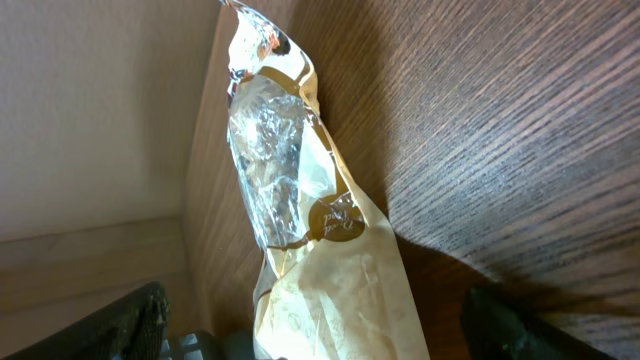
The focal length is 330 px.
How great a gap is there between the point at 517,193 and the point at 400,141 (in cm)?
4.3

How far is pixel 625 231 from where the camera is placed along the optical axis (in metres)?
0.067

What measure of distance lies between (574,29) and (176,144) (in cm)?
44.6

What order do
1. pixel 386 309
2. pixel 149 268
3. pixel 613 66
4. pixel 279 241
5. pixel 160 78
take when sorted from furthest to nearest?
pixel 149 268, pixel 160 78, pixel 279 241, pixel 386 309, pixel 613 66

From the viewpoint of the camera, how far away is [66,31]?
0.834 feet

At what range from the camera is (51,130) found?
345mm

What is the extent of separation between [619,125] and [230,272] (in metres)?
0.326

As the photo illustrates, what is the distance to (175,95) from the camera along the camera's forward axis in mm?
355

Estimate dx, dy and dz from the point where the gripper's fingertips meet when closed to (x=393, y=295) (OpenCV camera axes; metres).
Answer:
(0.025, 0.003, 0.010)

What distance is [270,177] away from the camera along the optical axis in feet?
0.446

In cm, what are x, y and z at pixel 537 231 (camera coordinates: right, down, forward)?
(5.6, 1.3, 8.1)

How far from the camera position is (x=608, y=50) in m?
0.066

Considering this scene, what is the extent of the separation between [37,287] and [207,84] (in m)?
0.495

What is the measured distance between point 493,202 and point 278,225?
0.265 ft

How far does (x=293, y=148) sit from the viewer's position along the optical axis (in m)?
0.129

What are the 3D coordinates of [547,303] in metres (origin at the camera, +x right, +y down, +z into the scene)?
(0.058, 0.031, 0.081)

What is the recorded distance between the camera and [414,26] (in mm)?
106

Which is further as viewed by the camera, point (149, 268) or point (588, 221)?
point (149, 268)

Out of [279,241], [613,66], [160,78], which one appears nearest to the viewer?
[613,66]

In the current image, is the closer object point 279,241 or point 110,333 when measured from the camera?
point 110,333

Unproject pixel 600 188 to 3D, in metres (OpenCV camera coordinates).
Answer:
(0.061, 0.002, 0.069)

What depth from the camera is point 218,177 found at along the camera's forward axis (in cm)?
33.3

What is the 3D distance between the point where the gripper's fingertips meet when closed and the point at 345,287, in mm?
14

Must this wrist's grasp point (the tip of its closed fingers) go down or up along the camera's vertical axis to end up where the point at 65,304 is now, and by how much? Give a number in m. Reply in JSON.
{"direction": "down", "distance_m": 0.176}

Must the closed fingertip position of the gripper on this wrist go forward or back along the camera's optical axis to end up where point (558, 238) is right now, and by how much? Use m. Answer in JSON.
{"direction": "back", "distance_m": 0.018}

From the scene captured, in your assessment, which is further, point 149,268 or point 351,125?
point 149,268

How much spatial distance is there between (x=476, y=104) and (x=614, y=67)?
3.0 cm
